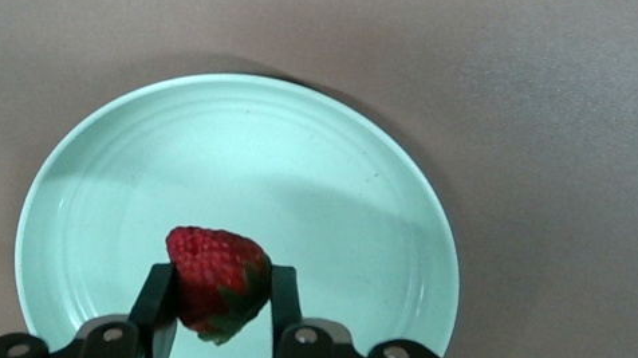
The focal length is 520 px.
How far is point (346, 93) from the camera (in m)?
0.23
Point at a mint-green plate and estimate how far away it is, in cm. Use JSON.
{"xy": [260, 158], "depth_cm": 23.8}
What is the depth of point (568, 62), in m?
0.22
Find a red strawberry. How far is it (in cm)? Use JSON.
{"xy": [221, 267], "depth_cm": 14.7}
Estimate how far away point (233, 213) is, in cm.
24.7
